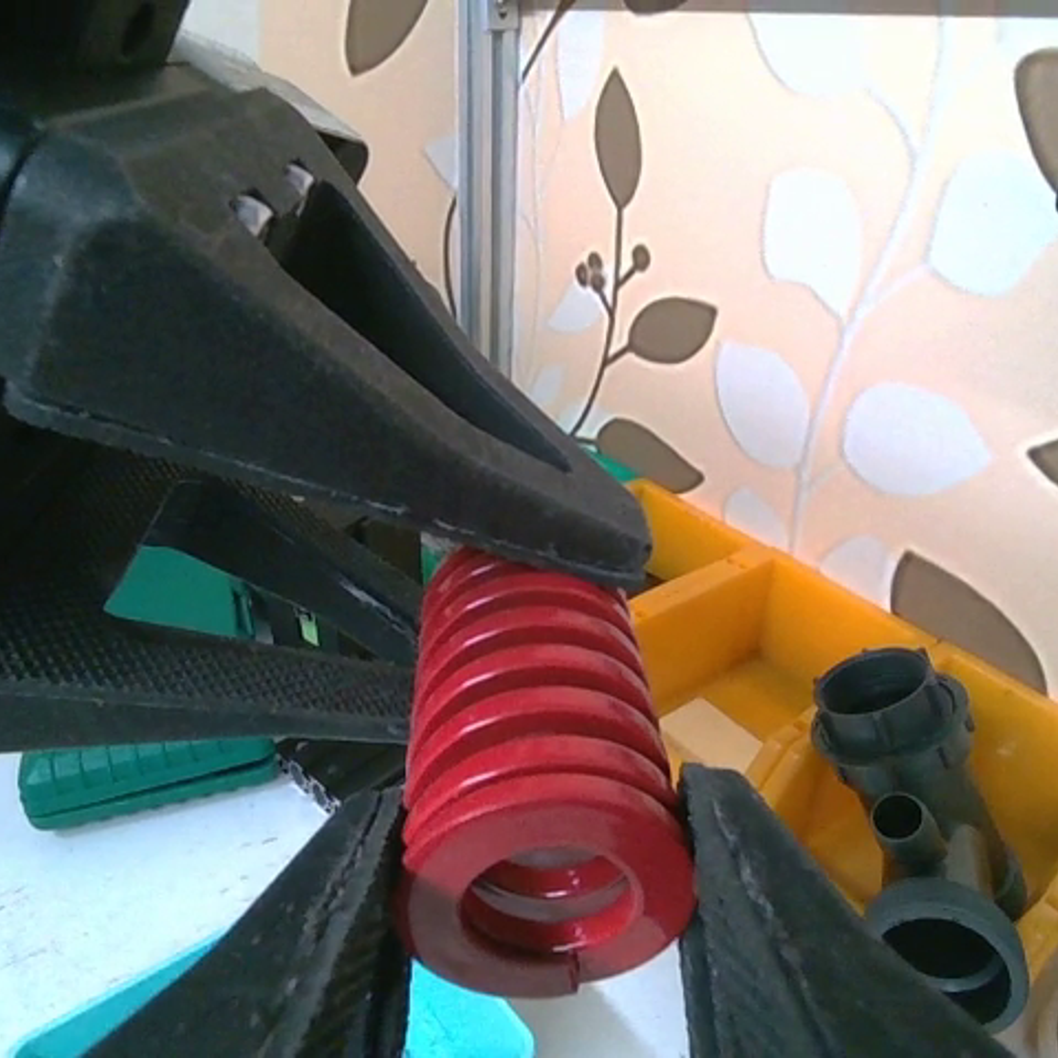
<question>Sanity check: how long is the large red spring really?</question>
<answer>4.8 cm</answer>
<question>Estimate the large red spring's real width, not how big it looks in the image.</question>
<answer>2.7 cm</answer>
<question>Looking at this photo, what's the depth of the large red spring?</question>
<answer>8.6 cm</answer>
